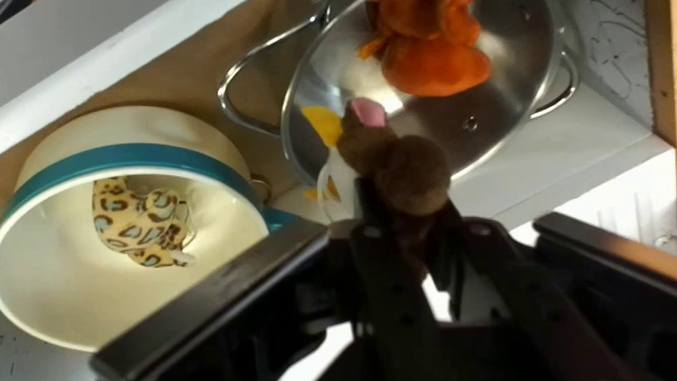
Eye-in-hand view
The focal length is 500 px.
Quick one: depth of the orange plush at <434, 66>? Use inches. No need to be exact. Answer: 8
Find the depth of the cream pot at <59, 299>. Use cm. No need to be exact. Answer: 25
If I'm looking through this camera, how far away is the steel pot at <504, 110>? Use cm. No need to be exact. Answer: 24
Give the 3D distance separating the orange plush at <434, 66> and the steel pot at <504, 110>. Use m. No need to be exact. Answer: 0.05
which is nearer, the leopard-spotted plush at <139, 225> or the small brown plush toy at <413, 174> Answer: small brown plush toy
